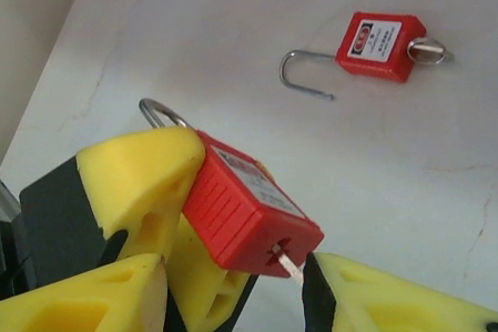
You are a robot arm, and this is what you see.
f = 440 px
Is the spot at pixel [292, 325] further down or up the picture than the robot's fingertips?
Down.
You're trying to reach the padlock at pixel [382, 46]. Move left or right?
Right.
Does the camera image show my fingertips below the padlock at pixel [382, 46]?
Yes.
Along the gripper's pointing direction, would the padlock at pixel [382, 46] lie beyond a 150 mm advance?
Yes.
